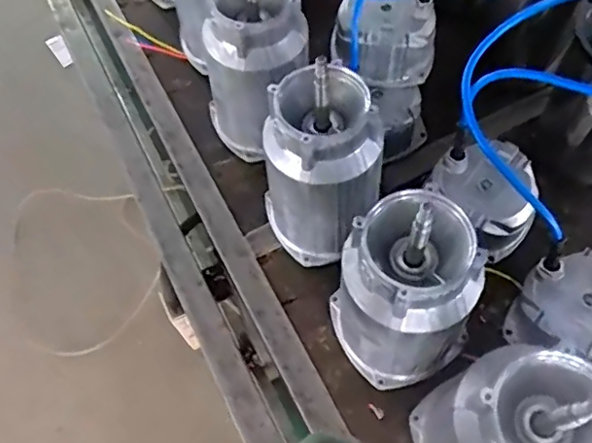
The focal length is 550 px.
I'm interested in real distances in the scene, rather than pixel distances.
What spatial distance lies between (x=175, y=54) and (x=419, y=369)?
1.850 feet

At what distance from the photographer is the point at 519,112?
2.453ft

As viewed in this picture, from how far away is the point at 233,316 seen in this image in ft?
3.97

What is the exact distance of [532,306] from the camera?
551 mm

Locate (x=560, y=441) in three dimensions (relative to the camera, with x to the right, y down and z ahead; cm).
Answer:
(18.8, 15.6, 39.8)

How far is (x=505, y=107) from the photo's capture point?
764 millimetres

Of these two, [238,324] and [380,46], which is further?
[238,324]

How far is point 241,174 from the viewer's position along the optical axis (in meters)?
0.73

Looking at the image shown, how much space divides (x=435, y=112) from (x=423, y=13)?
0.446ft

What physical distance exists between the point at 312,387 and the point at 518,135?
429 mm

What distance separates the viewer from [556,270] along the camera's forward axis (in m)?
0.55

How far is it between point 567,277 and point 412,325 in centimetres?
21.3

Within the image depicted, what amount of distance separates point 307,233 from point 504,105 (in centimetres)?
37.3

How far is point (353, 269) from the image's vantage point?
46.0cm

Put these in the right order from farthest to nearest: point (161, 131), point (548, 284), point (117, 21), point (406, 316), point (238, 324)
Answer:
point (238, 324) > point (117, 21) > point (161, 131) > point (548, 284) > point (406, 316)

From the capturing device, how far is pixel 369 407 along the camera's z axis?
0.58m

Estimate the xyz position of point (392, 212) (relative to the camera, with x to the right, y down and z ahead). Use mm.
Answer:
(80, -8, 459)

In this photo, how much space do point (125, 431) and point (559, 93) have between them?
174.2 centimetres

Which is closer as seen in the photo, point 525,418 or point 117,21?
point 525,418

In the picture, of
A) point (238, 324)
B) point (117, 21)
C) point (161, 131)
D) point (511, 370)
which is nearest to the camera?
point (511, 370)

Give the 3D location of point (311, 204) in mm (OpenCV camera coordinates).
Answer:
(15, -17, 547)

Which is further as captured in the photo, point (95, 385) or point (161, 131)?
point (95, 385)

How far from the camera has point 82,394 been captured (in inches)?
78.56
